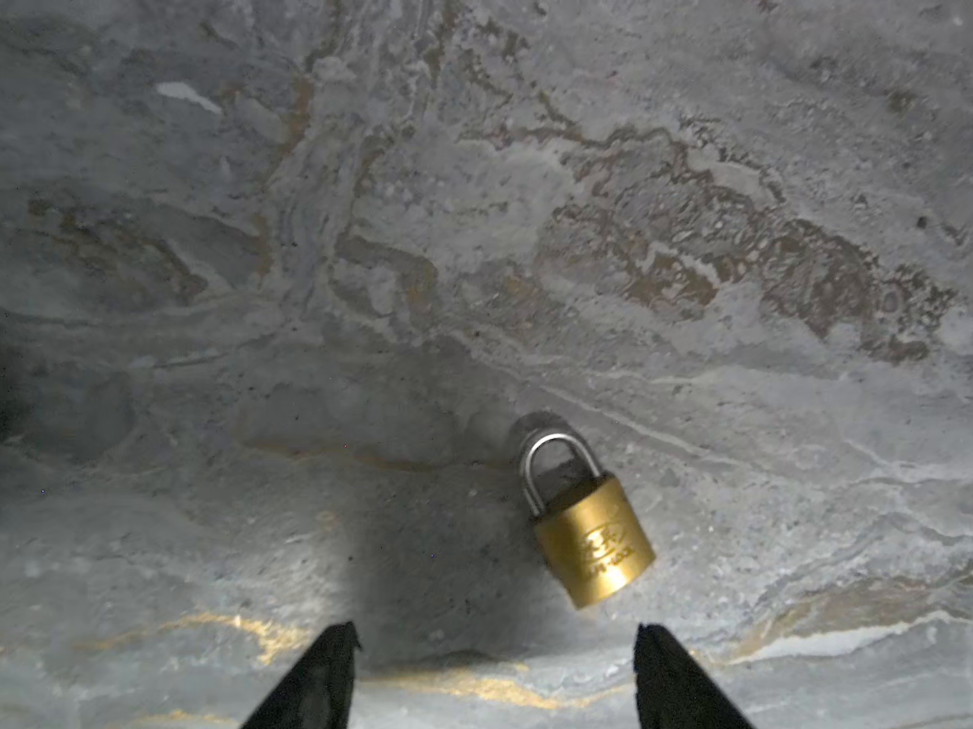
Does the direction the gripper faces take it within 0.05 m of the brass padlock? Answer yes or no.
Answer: yes
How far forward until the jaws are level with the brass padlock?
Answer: 0.027 m ahead.
